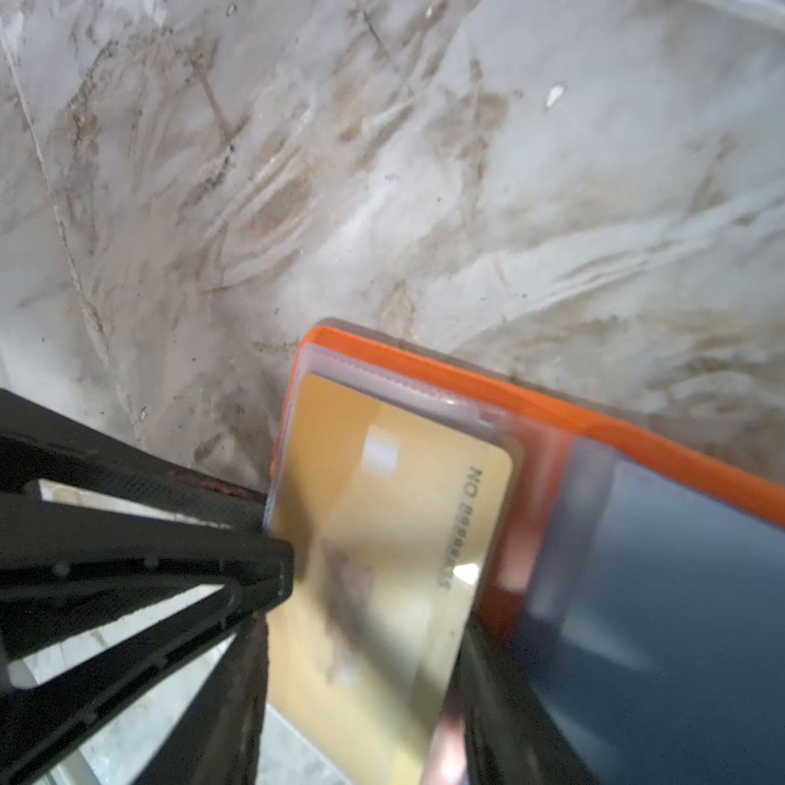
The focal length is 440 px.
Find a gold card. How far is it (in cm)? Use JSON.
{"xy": [391, 492], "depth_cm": 9.6}
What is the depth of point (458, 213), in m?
0.097
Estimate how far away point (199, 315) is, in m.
0.144
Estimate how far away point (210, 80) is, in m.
0.138
